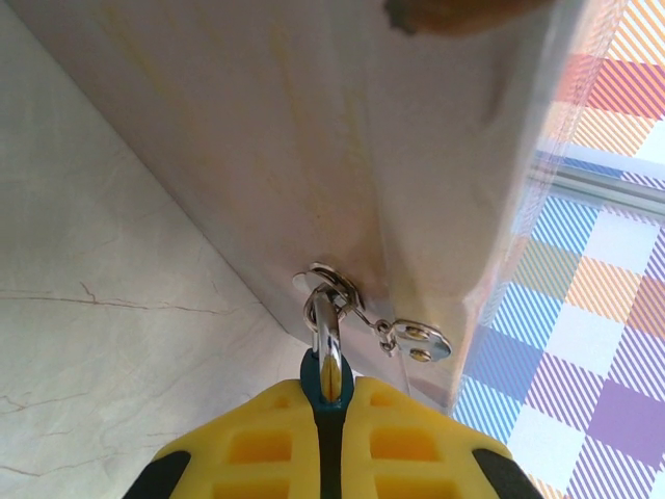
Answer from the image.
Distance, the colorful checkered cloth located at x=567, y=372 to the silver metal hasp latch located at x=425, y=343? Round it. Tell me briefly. Somewhere around 0.65 meters.
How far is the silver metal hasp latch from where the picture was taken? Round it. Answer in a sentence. The camera is 0.10 meters from the silver metal hasp latch.
